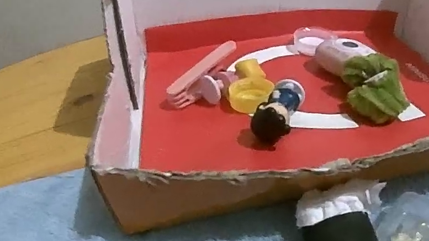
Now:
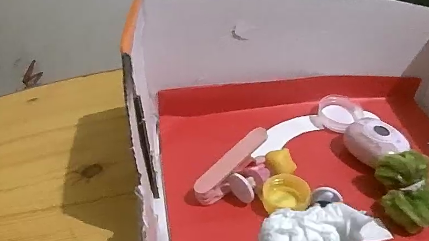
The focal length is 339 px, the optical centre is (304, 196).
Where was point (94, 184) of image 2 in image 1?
[84, 108]
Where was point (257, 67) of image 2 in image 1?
[234, 4]
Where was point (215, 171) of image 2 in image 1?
[187, 76]
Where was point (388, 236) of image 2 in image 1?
[353, 125]
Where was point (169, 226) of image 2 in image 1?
[143, 127]
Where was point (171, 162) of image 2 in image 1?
[153, 83]
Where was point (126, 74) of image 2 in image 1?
out of view
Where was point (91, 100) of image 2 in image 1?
[91, 54]
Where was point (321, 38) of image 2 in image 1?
out of view
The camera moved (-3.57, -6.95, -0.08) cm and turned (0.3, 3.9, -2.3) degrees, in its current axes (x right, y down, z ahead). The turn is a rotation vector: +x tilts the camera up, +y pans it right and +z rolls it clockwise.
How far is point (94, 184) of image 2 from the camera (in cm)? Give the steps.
Match in image 1: (84, 108)
Lens distortion: too large to triangulate
Estimated depth ≈ 21.6 cm
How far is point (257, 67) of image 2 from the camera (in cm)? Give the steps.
Match in image 1: (234, 4)
Lens distortion: too large to triangulate
Estimated depth ≈ 26.3 cm
